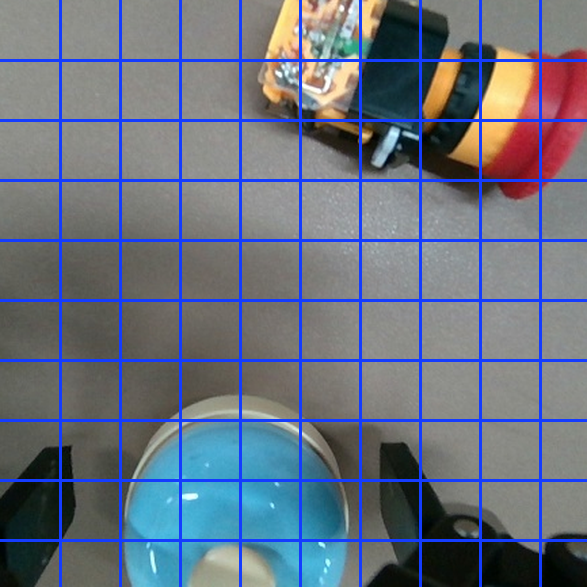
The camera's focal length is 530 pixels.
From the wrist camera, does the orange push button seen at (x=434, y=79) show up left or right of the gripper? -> right
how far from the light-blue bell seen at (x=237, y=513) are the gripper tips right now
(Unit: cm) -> 4.0
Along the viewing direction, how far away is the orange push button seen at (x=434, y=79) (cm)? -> 12.7
